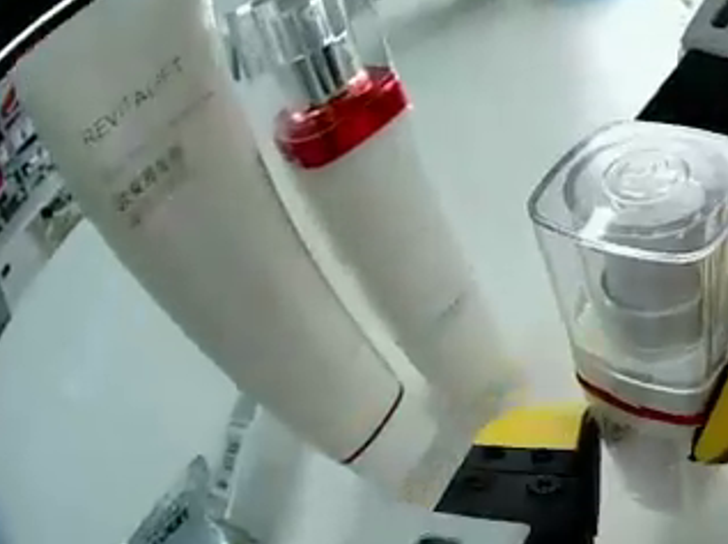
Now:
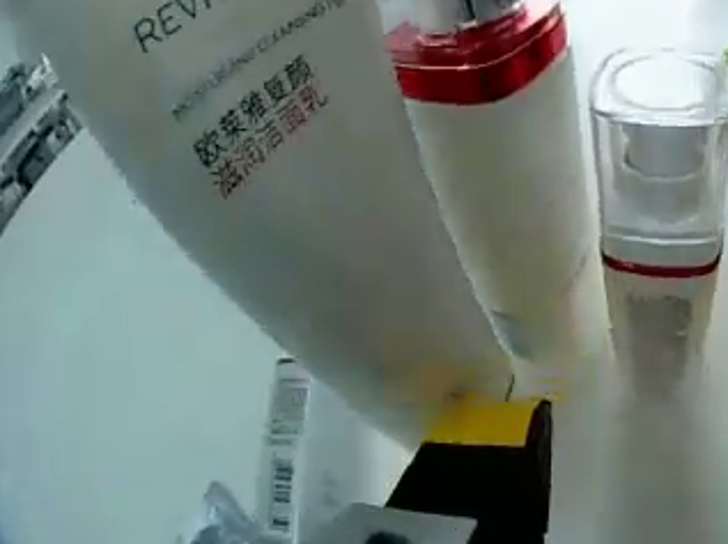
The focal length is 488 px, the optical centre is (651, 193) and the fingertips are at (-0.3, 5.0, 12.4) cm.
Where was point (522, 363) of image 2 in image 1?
[413, 379]
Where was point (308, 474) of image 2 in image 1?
[249, 450]
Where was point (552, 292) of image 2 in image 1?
[429, 314]
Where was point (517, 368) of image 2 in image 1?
[407, 383]
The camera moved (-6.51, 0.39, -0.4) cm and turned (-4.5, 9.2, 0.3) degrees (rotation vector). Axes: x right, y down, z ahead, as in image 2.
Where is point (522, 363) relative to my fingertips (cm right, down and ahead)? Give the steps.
Match in image 1: (413, 379)
Lens distortion: too large to triangulate
Depth by eye ≈ 17.0 cm
Right of the camera ≈ -4.8 cm
Down from the camera ≈ 6.4 cm
Offset = (right, down, depth) − fingertips = (-4.8, 6.4, 17.0) − (-0.3, 5.0, 12.4) = (-4.5, 1.4, 4.6) cm
Between the fingers? no
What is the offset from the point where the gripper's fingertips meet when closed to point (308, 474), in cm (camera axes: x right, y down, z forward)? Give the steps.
Match in image 1: (249, 450)
Lens distortion: too large to triangulate
Depth by eye ≈ 11.0 cm
Right of the camera ≈ -11.3 cm
Down from the camera ≈ 9.2 cm
Offset = (right, down, depth) − fingertips = (-11.3, 9.2, 11.0) − (-0.3, 5.0, 12.4) = (-11.0, 4.2, -1.4) cm
Between the fingers? no
